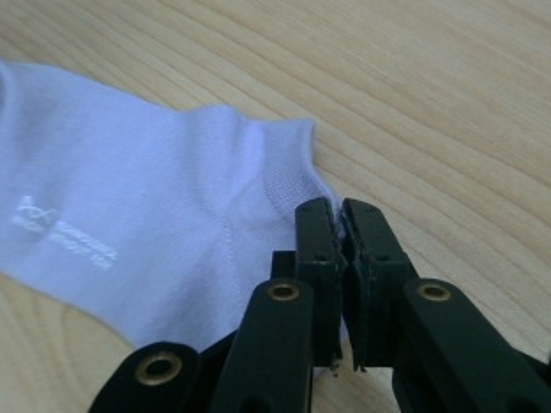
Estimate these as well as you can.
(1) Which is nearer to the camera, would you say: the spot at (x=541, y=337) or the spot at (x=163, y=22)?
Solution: the spot at (x=541, y=337)
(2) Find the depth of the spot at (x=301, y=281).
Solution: 7.3cm
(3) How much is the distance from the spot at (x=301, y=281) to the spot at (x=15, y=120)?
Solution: 13.0cm
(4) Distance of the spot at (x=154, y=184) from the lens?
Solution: 12.9cm
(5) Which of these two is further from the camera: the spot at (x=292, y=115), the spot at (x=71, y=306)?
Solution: the spot at (x=292, y=115)
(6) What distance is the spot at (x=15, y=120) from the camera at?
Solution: 14.5cm
